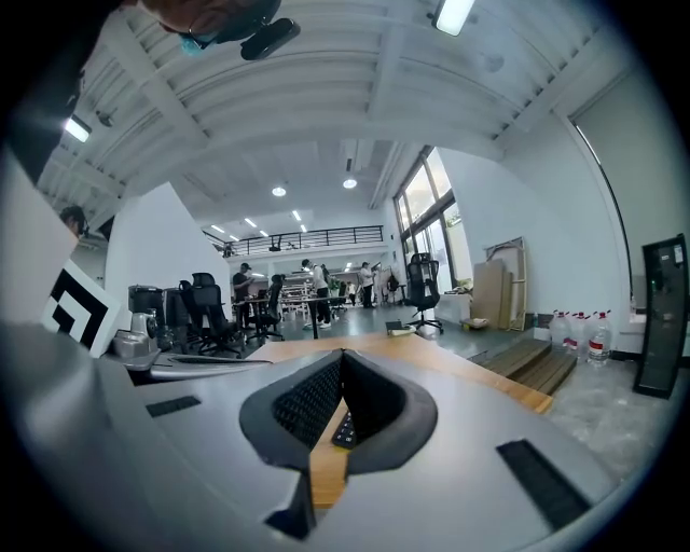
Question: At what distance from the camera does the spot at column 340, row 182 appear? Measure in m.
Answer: 5.98 metres

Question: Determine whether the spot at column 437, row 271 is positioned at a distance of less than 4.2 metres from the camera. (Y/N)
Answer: Y

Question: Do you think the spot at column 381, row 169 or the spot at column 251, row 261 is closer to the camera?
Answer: the spot at column 381, row 169

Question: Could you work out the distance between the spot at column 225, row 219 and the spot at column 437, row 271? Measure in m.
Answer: 8.32 metres

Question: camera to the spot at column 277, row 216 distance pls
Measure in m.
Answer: 6.50 metres

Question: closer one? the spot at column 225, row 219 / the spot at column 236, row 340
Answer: the spot at column 236, row 340

